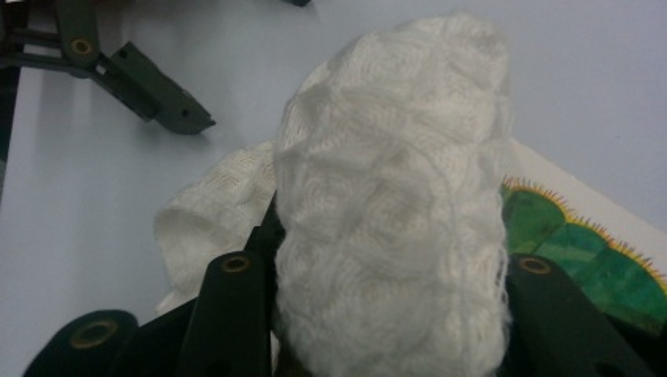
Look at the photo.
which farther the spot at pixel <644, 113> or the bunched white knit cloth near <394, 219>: spot at pixel <644, 113>
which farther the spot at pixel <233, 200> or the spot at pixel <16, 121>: spot at pixel <16, 121>
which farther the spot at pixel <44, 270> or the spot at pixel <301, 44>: spot at pixel <301, 44>
